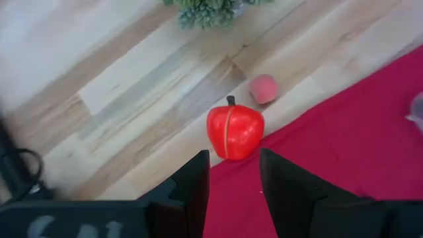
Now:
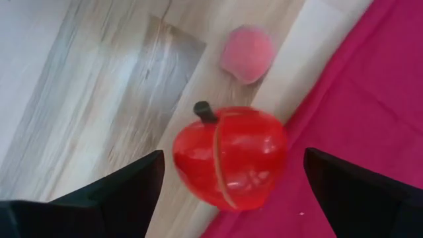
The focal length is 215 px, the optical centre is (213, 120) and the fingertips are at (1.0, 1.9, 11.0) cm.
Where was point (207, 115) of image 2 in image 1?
[231, 102]
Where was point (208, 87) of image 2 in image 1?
[238, 98]
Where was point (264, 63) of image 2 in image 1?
[269, 93]
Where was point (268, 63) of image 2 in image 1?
[273, 96]
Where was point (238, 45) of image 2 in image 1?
[260, 81]
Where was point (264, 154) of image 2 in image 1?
[249, 130]
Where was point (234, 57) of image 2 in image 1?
[256, 85]
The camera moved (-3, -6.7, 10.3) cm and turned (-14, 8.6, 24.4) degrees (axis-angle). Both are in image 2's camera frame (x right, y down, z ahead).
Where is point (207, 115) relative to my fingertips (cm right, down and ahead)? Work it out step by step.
Same point in image 1: (231, 102)
Lens distortion: small
Corrected for the turn = (231, 102) rotated by (14, -8.6, -24.4) degrees = (178, 49)
Parallax in y = 49 - 115 = -66 px
Pixels from centre = 49 - 120 = -71 px
Depth = (focal length * move down - pixels from centre * move ahead) / parallax = (215 * (-6.7) - (-71) * 10.3) / (-66) = (-1440.5 - (-731.3)) / (-66) = -709.2 / (-66) = 10.7 cm
Right of the camera = (x - centre x) * depth / focal length = (207 - 213) * 10.7 / 215 = -0.3 cm
Down from the camera = (y - centre y) * depth / focal length = (115 - 120) * 10.7 / 215 = -0.2 cm
Offset = (right, down, depth) - fingertips = (-0.3, -0.2, 10.7) - (1.0, 1.9, 11.0) = (-1.3, -2.1, -0.3) cm
Would the fingertips close on that exact spot? no
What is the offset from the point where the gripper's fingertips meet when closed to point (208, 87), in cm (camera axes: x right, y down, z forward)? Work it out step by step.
Same point in image 1: (238, 98)
Lens distortion: small
Corrected for the turn = (238, 98) rotated by (14, -8.6, -24.4) degrees = (183, 42)
Parallax in y = 42 - 87 = -45 px
Pixels from centre = 42 - 120 = -78 px
Depth = (focal length * move down - pixels from centre * move ahead) / parallax = (215 * (-6.7) - (-78) * 10.3) / (-45) = (-1440.5 - (-803.4)) / (-45) = -637.1 / (-45) = 14.2 cm
Right of the camera = (x - centre x) * depth / focal length = (208 - 213) * 14.2 / 215 = -0.3 cm
Down from the camera = (y - centre y) * depth / focal length = (87 - 120) * 14.2 / 215 = -2.2 cm
Offset = (right, down, depth) - fingertips = (-0.3, -2.2, 14.2) - (1.0, 1.9, 11.0) = (-1.3, -4.1, 3.2) cm
Would the fingertips close on that exact spot? no
